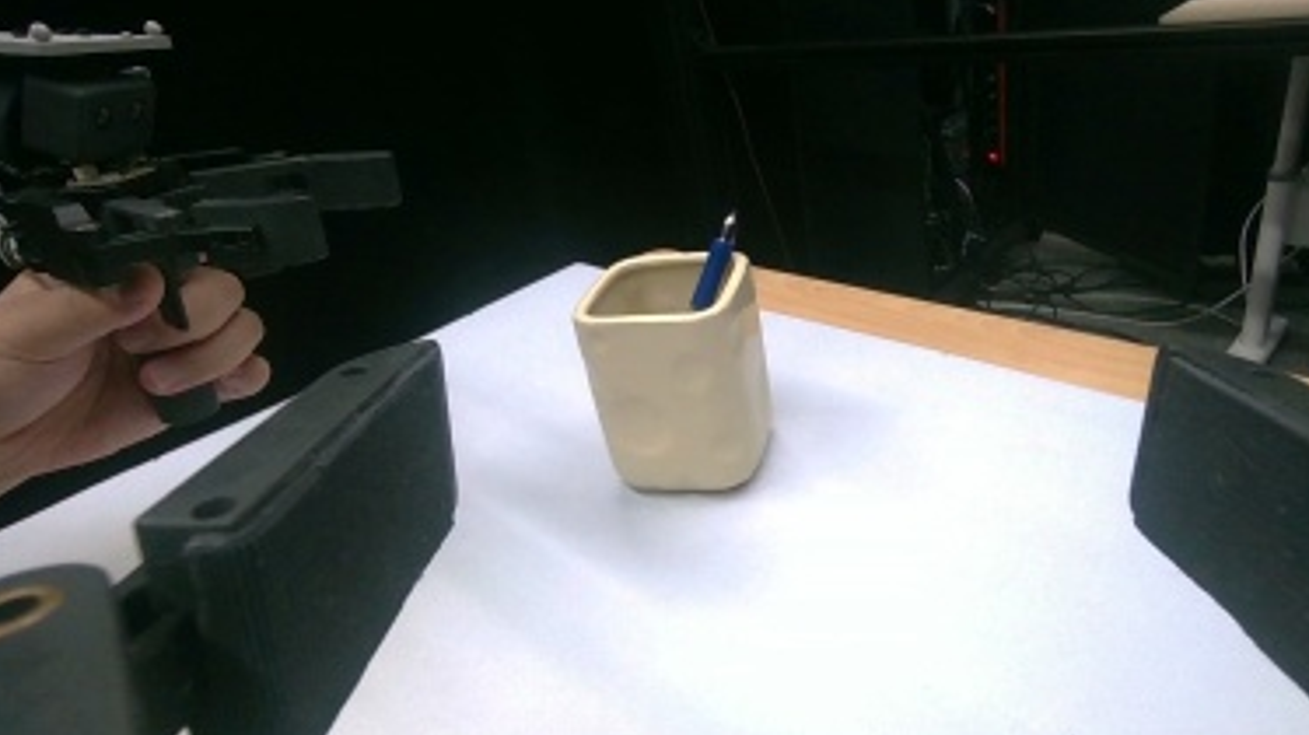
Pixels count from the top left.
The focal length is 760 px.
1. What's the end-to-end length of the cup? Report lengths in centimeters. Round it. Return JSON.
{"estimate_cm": 13}
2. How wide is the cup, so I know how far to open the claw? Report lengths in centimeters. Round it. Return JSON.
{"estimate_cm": 9}
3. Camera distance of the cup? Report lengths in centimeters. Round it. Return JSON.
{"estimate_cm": 36}
